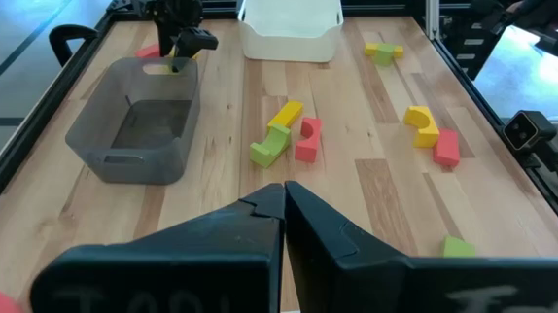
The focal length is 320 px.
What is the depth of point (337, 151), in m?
0.463
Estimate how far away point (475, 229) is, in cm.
37.3
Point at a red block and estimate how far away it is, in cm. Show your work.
Position in the image: (447, 146)
Edge pixels: (434, 146), (458, 148)
Apparent size = √((458 - 434)² + (148 - 146)²) = 24 px
Real size ≈ 3.2 cm
Distance from the camera = focal length × real size / apparent size = 320 × 3.2 / 24 = 42.7 cm
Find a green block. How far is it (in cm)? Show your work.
Position in the image: (265, 151)
Edge pixels: (254, 161), (287, 128)
Apparent size = √((287 - 254)² + (161 - 128)²) = 47 px
Real size ≈ 6.8 cm
Distance from the camera = focal length × real size / apparent size = 320 × 6.8 / 47 = 46.3 cm
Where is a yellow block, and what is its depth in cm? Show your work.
Position in the image: (419, 118)
Edge pixels: (413, 106), (429, 146)
Apparent size = √((429 - 413)² + (146 - 106)²) = 43 px
Real size ≈ 6.8 cm
Distance from the camera = focal length × real size / apparent size = 320 × 6.8 / 43 = 50.6 cm
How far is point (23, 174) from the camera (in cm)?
44.1
